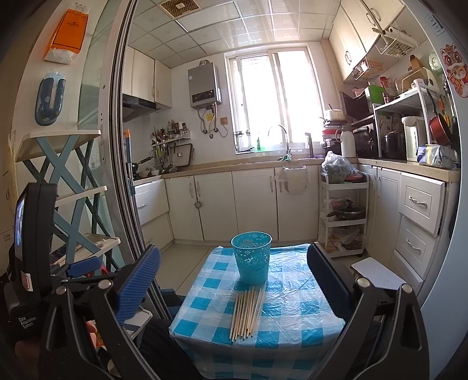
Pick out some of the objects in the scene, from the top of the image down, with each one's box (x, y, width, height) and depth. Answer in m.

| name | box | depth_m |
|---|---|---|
| gray water heater | [188, 60, 33, 49] | 1.792 |
| white thermos jug | [335, 126, 21, 32] | 1.272 |
| white rolling cart | [316, 172, 53, 86] | 1.155 |
| cooking pot with lid | [326, 199, 40, 21] | 1.133 |
| blue plastic basket | [231, 232, 41, 53] | 0.528 |

